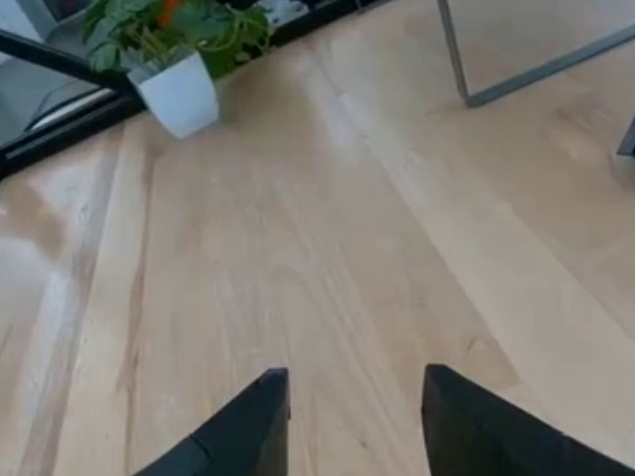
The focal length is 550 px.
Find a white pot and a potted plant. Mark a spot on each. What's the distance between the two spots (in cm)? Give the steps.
White pot: at (177, 92), depth ≈ 52.7 cm
Potted plant: at (172, 36), depth ≈ 51.0 cm
Difference in the image plane ≈ 4.7 cm
Depth difference = 52.7 − 51.0 = 1.7 cm
Distance = √(difference in the image plane² + depth difference²) = √(4.7² + 1.7²) = 5.0 cm
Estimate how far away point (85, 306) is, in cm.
40.1
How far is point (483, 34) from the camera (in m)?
0.473
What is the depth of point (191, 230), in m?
0.423
